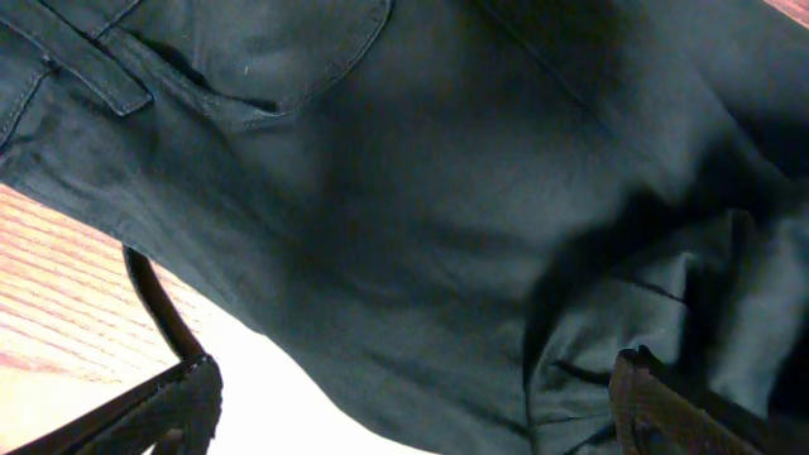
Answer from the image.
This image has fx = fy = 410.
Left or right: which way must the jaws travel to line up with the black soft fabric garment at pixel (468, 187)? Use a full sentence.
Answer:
Relative to the gripper, the black soft fabric garment at pixel (468, 187) is on the right.
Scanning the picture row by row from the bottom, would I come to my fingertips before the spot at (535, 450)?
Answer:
No.
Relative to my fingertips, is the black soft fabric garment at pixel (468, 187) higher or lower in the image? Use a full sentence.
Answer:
In the image, the black soft fabric garment at pixel (468, 187) appears higher than the fingertips.
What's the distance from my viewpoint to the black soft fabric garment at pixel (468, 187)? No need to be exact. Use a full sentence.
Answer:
The camera sees the black soft fabric garment at pixel (468, 187) at a depth of 20 cm.
